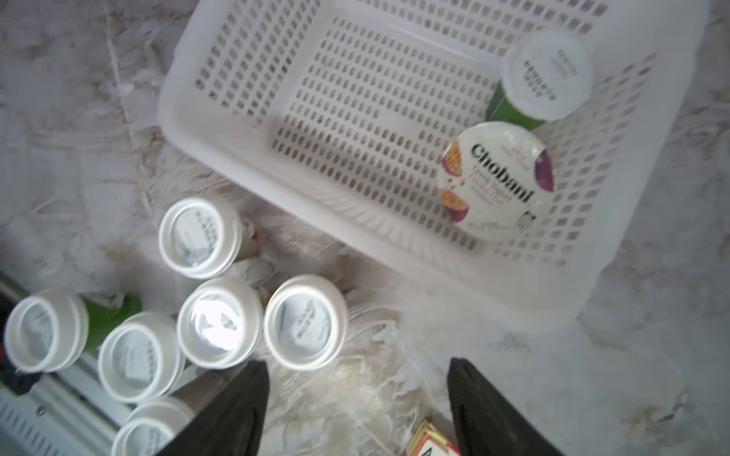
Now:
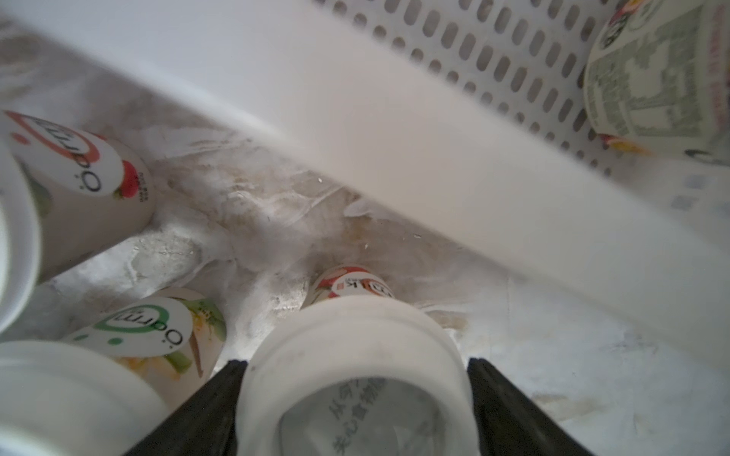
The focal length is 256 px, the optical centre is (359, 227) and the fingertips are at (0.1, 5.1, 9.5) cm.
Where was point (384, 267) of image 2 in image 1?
[355, 281]
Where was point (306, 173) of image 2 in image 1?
[322, 234]
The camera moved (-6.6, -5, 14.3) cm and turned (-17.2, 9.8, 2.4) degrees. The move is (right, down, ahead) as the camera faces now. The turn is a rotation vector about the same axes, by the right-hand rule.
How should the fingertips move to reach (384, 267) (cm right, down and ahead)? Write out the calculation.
Same point in image 1: (355, 281)
Lens distortion: small
Without the rotation = (355, 281) rotated by (17.2, -9.8, -2.4) degrees = (311, 204)
Disparity in x = 311 - 384 = -73 px
Pixels from centre = 311 - 359 = -48 px
Depth = (focal length * move right - pixels from centre * move ahead) / disparity = (256 * (-6.6) - (-48) * 14.3) / (-73) = (-1689.6 - (-686.4)) / (-73) = -1003.2 / (-73) = 13.7 cm
Right of the camera = (x - centre x) * depth / focal length = (384 - 359) * 13.7 / 256 = 1.3 cm
Down from the camera = (y - centre y) * depth / focal length = (267 - 227) * 13.7 / 256 = 2.1 cm
Offset = (right, down, depth) - fingertips = (1.3, 2.1, 13.7) - (0.1, 5.1, 9.5) = (1.2, -3.0, 4.2) cm
Is that point where the fingertips would close? no
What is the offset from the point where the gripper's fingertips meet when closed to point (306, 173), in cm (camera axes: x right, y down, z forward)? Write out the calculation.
Same point in image 1: (322, 234)
Lens distortion: small
Without the rotation = (322, 234) rotated by (17.2, -9.8, -2.4) degrees = (272, 157)
Disparity in x = 272 - 306 = -34 px
Pixels from centre = 272 - 359 = -87 px
Depth = (focal length * move right - pixels from centre * move ahead) / disparity = (256 * (-6.6) - (-87) * 14.3) / (-34) = (-1689.6 - (-1244.1)) / (-34) = -445.5 / (-34) = 13.1 cm
Right of the camera ~ -2.7 cm
Down from the camera ~ -2.6 cm
Offset = (right, down, depth) - fingertips = (-2.7, -2.6, 13.1) - (0.1, 5.1, 9.5) = (-2.8, -7.7, 3.6) cm
Is that point where the fingertips would close? no
